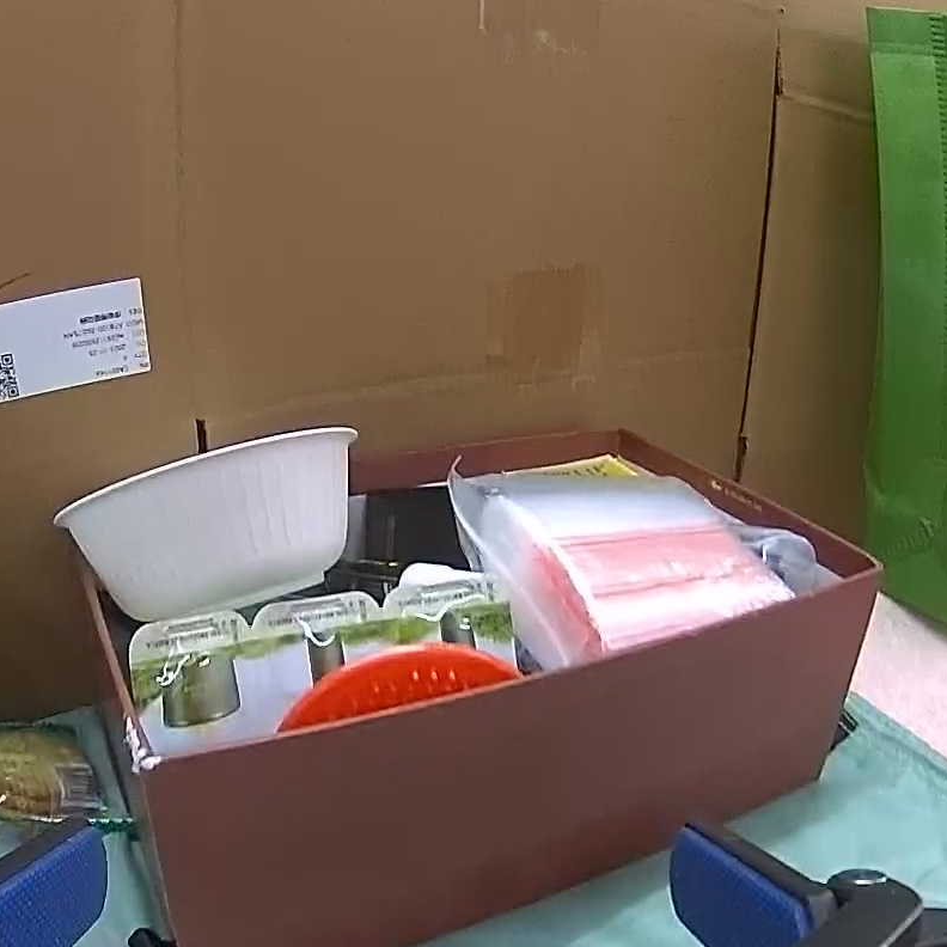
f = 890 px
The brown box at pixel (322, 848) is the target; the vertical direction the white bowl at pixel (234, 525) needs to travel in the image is down.
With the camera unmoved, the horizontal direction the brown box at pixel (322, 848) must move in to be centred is right.
